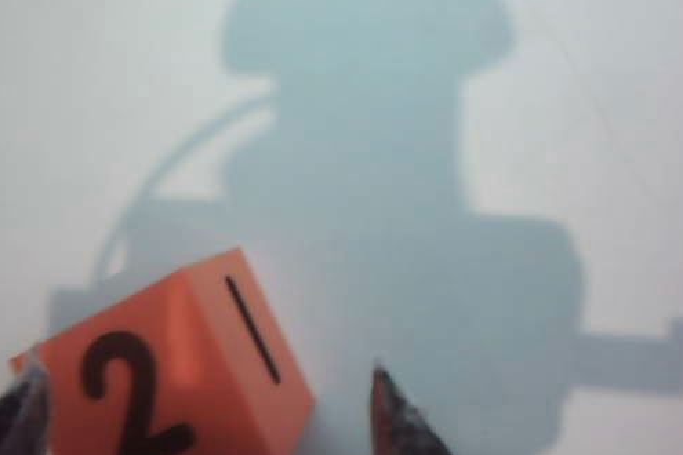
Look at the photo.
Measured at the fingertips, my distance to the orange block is 2.1 inches.
